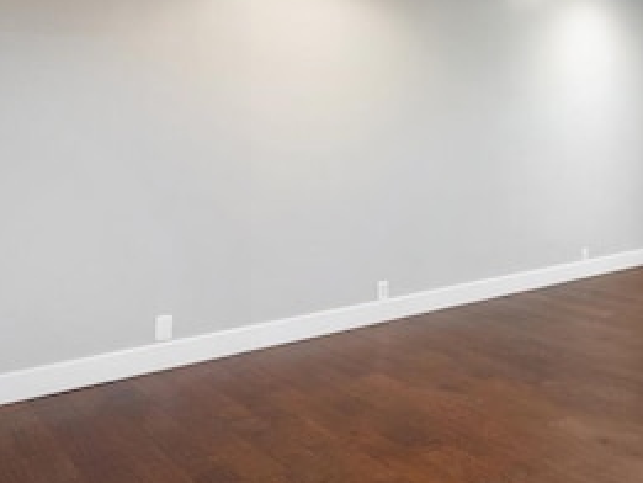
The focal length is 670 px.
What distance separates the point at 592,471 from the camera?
2.74 metres

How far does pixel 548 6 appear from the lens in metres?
5.53

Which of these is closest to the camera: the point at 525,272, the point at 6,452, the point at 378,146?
the point at 6,452

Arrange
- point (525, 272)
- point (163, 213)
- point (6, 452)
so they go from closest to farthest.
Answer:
point (6, 452), point (163, 213), point (525, 272)

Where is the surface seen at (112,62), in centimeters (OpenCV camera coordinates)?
(-112, -97, 352)

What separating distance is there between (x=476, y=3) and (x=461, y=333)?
2.53 meters

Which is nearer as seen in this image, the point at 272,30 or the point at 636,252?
the point at 272,30

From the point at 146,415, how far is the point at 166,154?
1381 millimetres

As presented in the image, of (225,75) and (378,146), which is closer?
(225,75)

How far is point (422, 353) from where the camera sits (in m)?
4.14

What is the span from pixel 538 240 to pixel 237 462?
3.72 metres

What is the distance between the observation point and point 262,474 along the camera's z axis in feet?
9.12

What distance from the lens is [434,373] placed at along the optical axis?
3824 mm

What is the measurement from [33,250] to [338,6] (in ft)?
7.88

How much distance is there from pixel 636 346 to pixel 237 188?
264cm

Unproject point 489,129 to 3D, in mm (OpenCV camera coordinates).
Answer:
(1343, -918, 5278)

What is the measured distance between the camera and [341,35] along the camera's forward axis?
434cm

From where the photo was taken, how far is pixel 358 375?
12.5ft

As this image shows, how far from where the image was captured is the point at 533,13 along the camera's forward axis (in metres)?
5.44

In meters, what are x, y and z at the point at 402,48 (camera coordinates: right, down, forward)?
(0.59, -1.40, 4.67)

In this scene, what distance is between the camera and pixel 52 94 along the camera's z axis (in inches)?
133

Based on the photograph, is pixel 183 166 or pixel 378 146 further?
pixel 378 146

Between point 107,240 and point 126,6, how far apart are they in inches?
50.0
